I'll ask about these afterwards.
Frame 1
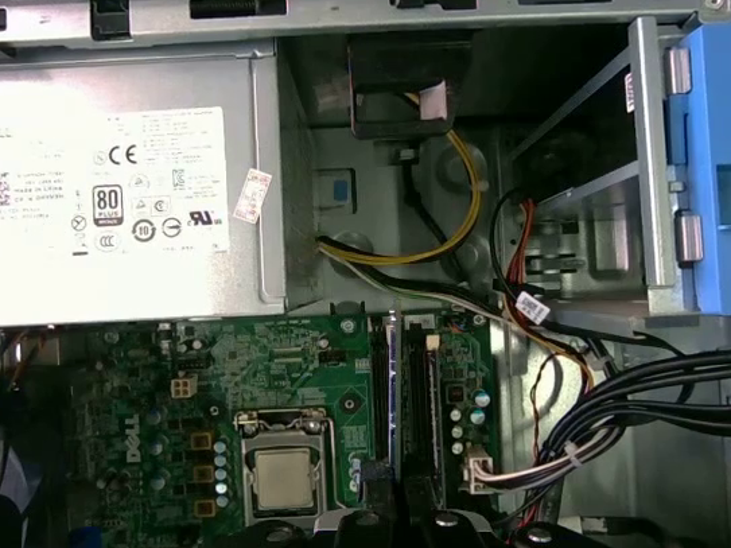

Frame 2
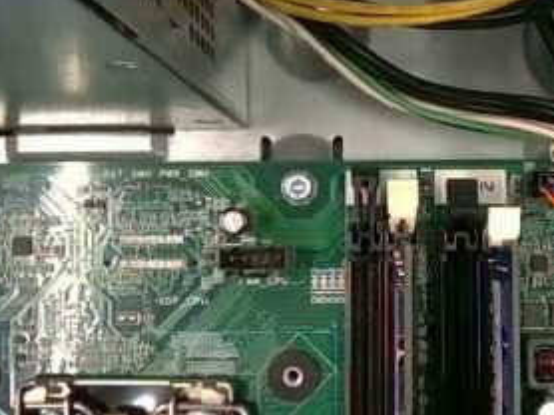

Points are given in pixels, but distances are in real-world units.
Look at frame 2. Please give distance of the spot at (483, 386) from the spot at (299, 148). about 7.0 cm
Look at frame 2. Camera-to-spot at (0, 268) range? about 19.1 cm
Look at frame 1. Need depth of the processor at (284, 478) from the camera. about 28.8 cm
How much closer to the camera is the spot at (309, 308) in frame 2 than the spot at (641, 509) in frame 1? 13.0 cm
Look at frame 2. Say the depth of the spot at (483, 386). about 16.5 cm
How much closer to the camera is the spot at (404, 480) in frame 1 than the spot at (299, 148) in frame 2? 5.8 cm
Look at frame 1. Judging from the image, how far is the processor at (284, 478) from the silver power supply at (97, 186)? about 19.3 cm
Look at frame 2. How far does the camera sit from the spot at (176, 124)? about 18.9 cm
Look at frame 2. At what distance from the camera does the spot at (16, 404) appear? about 18.8 cm
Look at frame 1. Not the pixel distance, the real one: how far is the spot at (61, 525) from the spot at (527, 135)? about 30.7 cm
